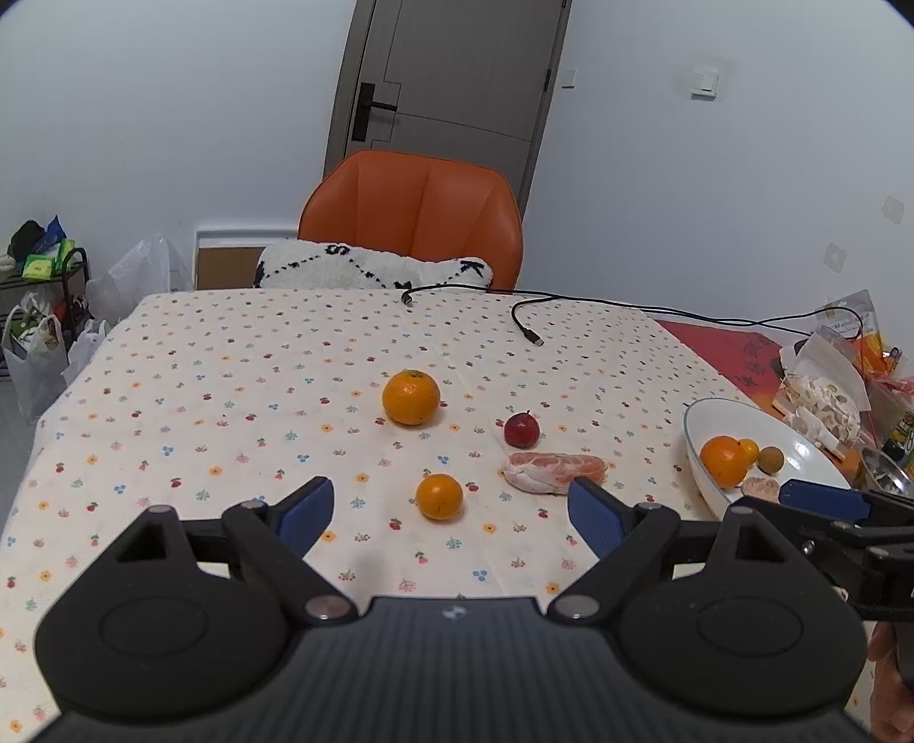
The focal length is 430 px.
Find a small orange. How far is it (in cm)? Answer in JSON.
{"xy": [439, 494], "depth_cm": 22.0}
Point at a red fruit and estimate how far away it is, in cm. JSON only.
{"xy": [521, 429], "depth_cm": 29.1}
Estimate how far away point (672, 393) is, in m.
0.42
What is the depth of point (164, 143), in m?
1.11
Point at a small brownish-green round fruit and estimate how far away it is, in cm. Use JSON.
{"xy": [769, 460], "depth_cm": 30.4}
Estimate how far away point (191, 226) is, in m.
1.33
